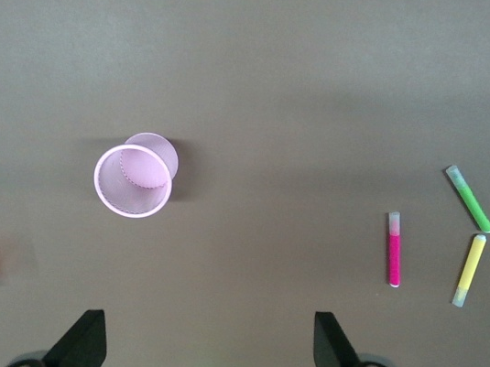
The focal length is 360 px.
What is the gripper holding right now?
The gripper isn't holding anything.

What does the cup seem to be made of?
The cup seems to be made of plastic.

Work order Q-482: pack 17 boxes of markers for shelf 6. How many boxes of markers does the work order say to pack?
The work order says to pack 17 boxes of markers.

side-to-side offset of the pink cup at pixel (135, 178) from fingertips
left 0.130 m

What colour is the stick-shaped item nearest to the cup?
It is bright pink.

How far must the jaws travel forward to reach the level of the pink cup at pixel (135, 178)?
around 0.350 m

